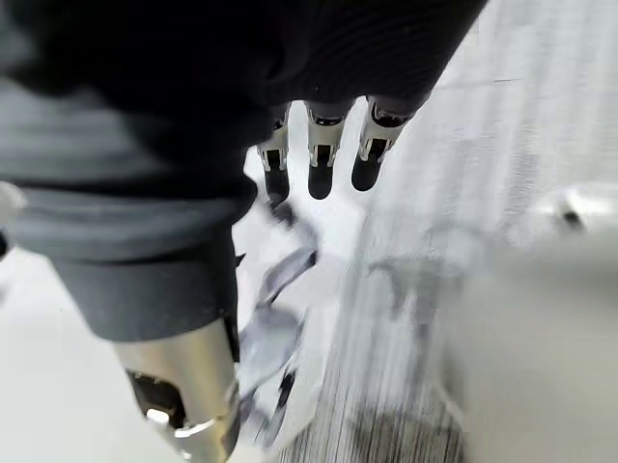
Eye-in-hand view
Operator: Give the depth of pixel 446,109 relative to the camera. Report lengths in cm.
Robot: 55.3 centimetres.
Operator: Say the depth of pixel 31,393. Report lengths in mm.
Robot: 161 millimetres.
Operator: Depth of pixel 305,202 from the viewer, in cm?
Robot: 35.2 centimetres.
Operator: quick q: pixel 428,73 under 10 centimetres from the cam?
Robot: Yes.
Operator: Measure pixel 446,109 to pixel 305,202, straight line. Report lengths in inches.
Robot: 15.6 inches.
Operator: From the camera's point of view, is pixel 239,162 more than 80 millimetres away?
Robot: No.
